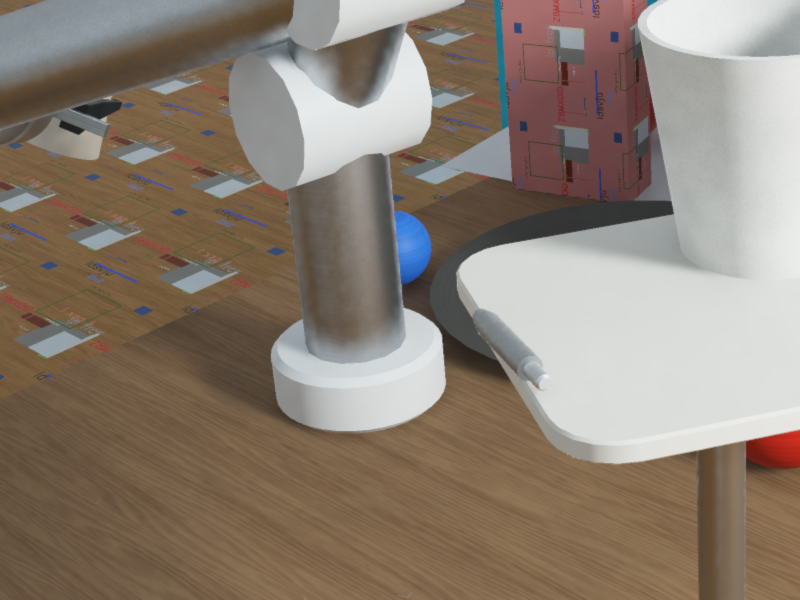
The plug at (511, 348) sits 0.6 meters from the camera.
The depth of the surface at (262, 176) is 1.0 meters.
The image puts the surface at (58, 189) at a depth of 3.5 meters.
